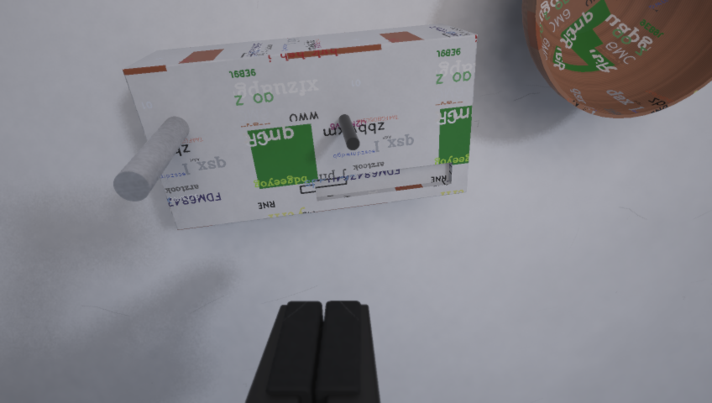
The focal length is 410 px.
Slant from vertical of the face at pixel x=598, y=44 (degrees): 43°
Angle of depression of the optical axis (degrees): 60°
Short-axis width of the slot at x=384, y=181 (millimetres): 9 millimetres
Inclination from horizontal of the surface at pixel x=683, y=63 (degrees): 70°
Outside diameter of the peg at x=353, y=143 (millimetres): 4 millimetres
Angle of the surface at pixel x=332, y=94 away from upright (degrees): 90°
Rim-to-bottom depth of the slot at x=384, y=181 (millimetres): 3 millimetres
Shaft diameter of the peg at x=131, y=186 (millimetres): 8 millimetres
